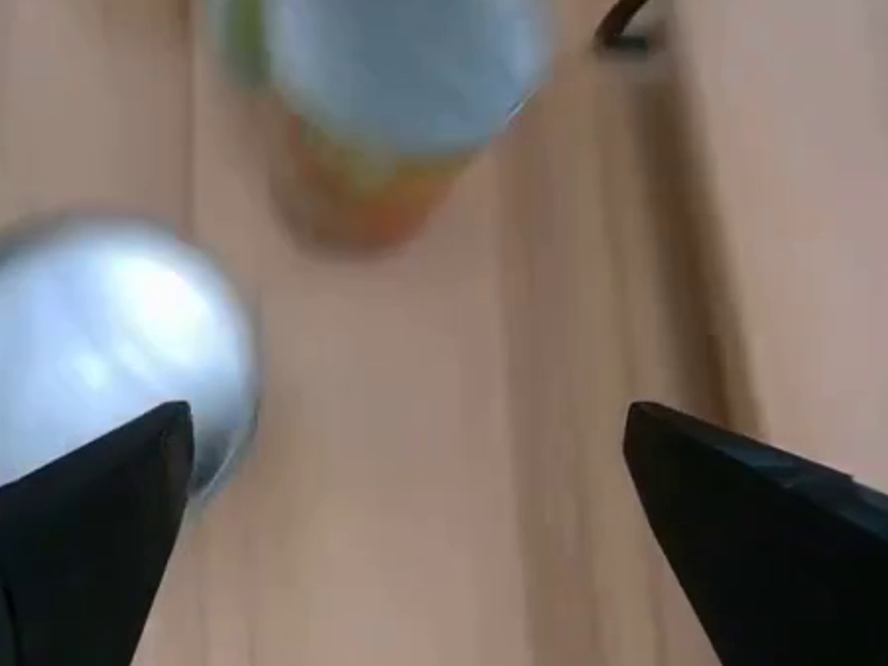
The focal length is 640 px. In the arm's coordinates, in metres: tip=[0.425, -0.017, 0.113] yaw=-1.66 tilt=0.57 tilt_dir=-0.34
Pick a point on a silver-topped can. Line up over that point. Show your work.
Silver-topped can: pixel (79, 363)
Spot straight below the gripper: (338, 431)
Error right in the picture ≈ -0.061 m
Error up in the picture ≈ 0.012 m
Picture right, in the arm's axes = (cos(yaw), sin(yaw)) = (cos(-1.66), sin(-1.66)) = (-0.089, -0.996)
Picture up, in the arm's axes = (-sin(yaw), cos(yaw)) = (0.996, -0.089)
Move = error right × picture right + error up × picture up = -0.061 × (-0.089, -0.996) + 0.012 × (0.996, -0.089) = (0.017, 0.060) m
Target = tip + move = (0.425, -0.017) + (0.017, 0.060) = (0.442, 0.043) m
Length of the move = √(0.017² + 0.060²) = 0.062 m
Lined up already (within 0.02 m)? 0.062 ≥ 0.02, so no
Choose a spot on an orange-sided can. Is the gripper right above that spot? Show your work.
Orange-sided can: pixel (392, 75)
Spot straight below the gripper: (338, 431)
Error right in the picture ≈ -0.001 m
Error up in the picture ≈ 0.076 m
Picture right, in the arm's axes = (cos(yaw), sin(yaw)) = (cos(-1.66), sin(-1.66)) = (-0.089, -0.996)
Picture up, in the arm's axes = (-sin(yaw), cos(yaw)) = (0.996, -0.089)
Move = error right × picture right + error up × picture up = -0.001 × (-0.089, -0.996) + 0.076 × (0.996, -0.089) = (0.076, -0.006) m
Target = tip + move = (0.425, -0.017) + (0.076, -0.006) = (0.501, -0.023) m
Length of the move = √(0.076² + (-0.006)²) = 0.076 m
Lined up (within 0.02 m)? 0.076 ≥ 0.02, so no
